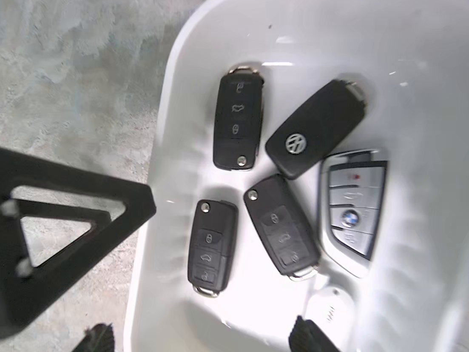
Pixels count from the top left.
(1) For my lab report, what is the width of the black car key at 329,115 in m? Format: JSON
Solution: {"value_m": 0.033}
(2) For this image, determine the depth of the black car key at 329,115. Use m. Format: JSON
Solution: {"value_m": 0.185}
